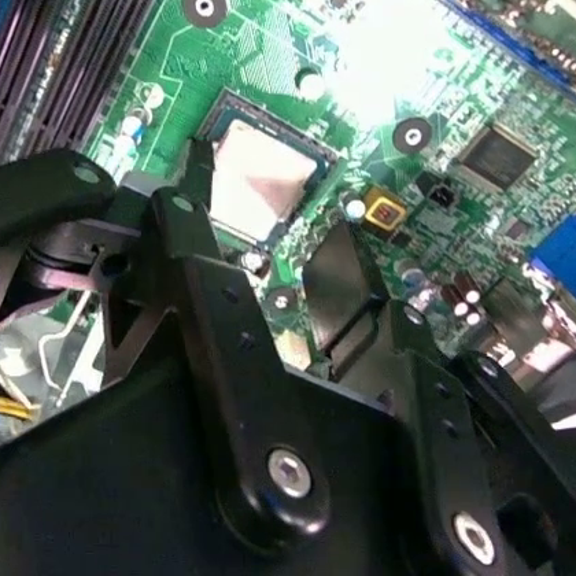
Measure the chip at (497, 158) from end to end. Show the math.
True size ≈ 1.8 cm
Edges: (477, 183), (515, 138)
Size in the image = sqrt((515 - 477)^2 + (183 - 138)^2) = 59 px
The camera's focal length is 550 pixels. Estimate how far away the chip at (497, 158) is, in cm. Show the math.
Depth = focal length * true size / size in the image = 550 * 1.8 / 59 = 16.8 cm
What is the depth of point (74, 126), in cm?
16.1
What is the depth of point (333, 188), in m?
0.18
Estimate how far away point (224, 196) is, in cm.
17.4
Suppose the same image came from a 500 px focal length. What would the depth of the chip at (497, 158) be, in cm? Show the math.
Depth = focal length * true size / size in the image = 500 * 1.8 / 59 = 15.3 cm
